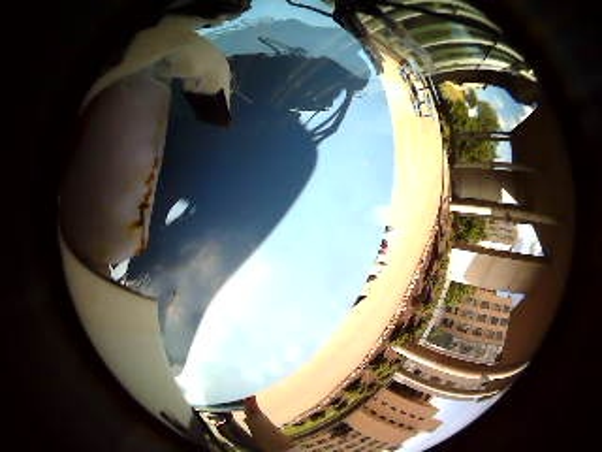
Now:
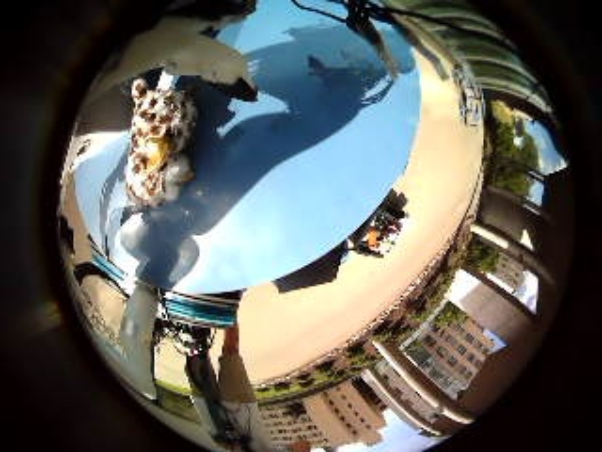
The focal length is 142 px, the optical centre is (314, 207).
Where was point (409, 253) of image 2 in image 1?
[400, 257]
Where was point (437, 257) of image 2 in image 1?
[427, 248]
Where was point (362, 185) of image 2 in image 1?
[336, 287]
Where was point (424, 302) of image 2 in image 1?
[428, 292]
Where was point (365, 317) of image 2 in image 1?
[376, 330]
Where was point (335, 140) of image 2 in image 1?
[277, 263]
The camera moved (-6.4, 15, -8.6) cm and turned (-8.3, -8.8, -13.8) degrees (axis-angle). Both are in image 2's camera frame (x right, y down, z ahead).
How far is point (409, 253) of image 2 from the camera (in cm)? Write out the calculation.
Match in image 1: (400, 257)
Lens distortion: too large to triangulate
Estimated depth ≈ 230.9 cm
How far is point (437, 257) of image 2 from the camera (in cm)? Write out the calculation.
Match in image 1: (427, 248)
Lens distortion: too large to triangulate
Estimated depth ≈ 353.9 cm
